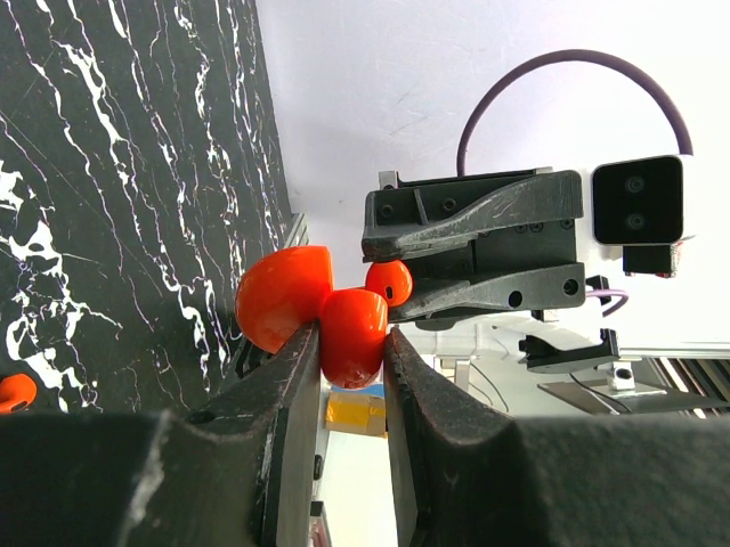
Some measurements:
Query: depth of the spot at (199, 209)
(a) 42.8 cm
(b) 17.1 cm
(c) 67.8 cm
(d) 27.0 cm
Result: a
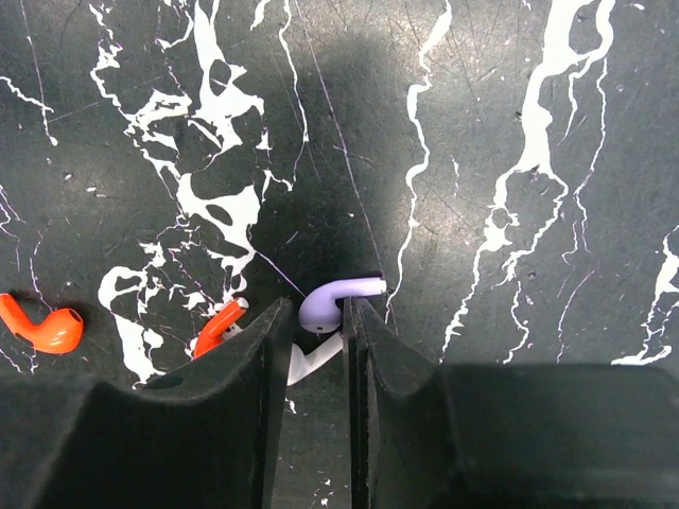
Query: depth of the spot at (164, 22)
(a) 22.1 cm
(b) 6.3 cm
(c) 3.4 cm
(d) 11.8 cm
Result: d
